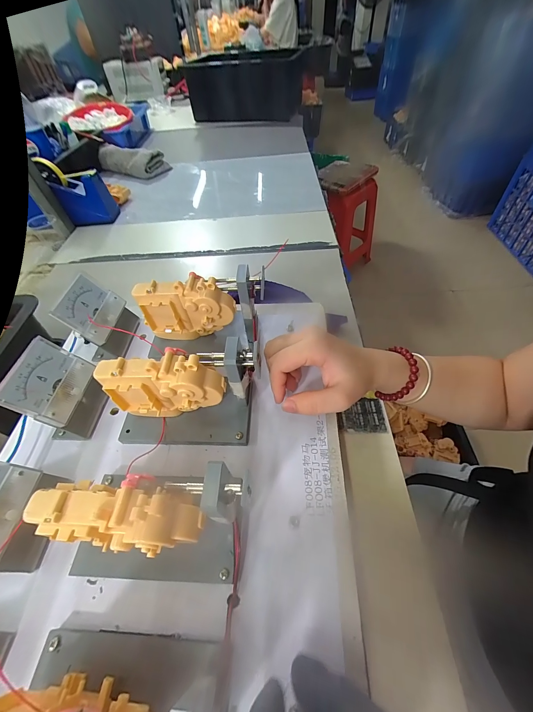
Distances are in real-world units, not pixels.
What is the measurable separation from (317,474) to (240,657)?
4.93 inches

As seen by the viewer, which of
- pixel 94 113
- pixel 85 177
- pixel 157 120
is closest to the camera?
pixel 85 177

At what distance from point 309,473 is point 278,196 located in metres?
0.688

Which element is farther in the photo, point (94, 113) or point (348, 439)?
point (94, 113)

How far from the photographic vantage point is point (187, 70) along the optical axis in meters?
1.135

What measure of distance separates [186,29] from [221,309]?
2720mm

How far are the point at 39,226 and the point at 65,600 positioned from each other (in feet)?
2.326

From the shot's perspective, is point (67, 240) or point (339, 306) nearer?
point (339, 306)

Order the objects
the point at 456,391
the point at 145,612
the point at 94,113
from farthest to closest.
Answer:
the point at 94,113, the point at 456,391, the point at 145,612

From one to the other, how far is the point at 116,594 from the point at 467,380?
0.371 m

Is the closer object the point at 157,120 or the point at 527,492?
the point at 527,492

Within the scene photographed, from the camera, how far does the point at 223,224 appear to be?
0.667m

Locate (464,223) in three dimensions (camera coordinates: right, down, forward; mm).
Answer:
(1363, -912, 1959)

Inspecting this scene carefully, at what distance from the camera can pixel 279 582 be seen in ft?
0.654

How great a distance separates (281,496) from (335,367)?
116mm

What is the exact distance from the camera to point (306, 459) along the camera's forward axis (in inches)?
9.89

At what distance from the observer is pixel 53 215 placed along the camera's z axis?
61.9 cm

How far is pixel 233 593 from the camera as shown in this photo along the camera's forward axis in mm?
199

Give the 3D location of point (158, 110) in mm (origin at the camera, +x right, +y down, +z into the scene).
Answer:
(-498, -1135, 1318)

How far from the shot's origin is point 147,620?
0.638 feet

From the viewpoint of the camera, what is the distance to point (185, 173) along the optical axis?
2.820 ft

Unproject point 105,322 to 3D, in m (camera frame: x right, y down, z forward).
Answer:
(-0.177, -0.037, 0.313)

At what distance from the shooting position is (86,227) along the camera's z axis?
668 mm
